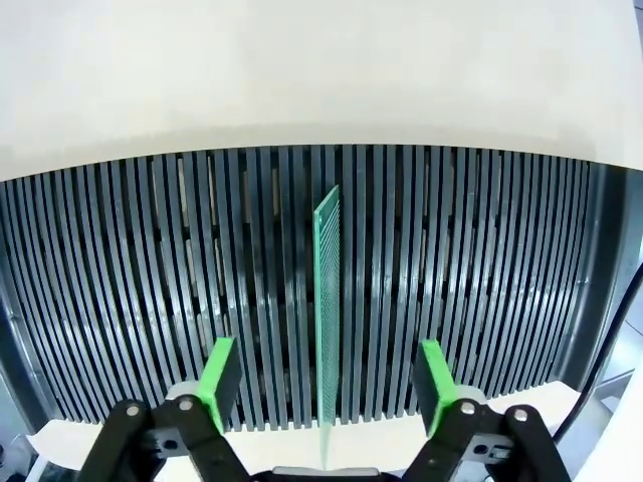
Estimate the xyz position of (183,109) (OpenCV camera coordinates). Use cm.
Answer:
(-7.6, -7.8, 17.8)

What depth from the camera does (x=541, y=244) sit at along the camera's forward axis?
201 mm

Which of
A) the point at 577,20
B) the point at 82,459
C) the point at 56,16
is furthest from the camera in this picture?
the point at 82,459

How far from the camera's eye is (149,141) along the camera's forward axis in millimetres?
181

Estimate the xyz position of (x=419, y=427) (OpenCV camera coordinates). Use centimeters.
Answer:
(7.9, 14.3, 25.9)

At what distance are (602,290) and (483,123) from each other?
0.492 ft

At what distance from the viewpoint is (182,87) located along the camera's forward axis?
174mm

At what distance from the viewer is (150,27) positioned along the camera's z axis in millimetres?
161

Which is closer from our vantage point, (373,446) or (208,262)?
(208,262)

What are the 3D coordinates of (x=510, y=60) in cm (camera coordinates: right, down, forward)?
(12.3, -12.4, 18.8)

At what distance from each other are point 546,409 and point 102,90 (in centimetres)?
44.7

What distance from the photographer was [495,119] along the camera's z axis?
0.653 ft

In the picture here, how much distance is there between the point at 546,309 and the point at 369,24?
22.1cm

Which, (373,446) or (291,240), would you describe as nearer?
(291,240)

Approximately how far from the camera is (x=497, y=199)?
191mm

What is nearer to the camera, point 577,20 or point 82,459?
point 577,20

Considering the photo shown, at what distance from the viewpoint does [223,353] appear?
13.8cm

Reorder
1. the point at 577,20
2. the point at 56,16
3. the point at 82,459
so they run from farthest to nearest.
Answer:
the point at 82,459 → the point at 577,20 → the point at 56,16

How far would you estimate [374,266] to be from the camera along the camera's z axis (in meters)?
0.19

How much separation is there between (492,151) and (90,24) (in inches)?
9.86

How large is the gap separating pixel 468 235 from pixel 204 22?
19.3cm

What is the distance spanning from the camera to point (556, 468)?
2.76 inches

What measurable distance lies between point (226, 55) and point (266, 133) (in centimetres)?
5.0
